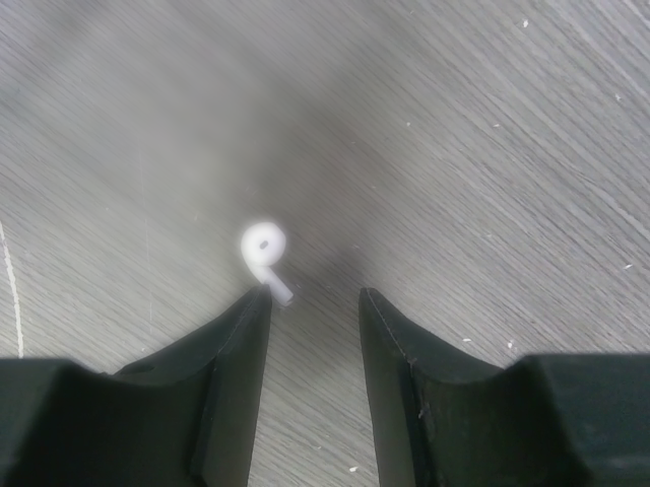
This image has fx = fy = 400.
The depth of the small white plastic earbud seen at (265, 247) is 14.8 cm.
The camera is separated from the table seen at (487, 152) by 14.8 cm.
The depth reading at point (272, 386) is 16.4 cm.
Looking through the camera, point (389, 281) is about 15.7 cm away.
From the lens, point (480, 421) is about 4.5 cm away.
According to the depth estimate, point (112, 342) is 15.8 cm from the camera.
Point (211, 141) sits 14.4 cm from the camera.
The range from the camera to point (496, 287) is 15.9 cm.
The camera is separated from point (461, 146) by 14.7 cm.
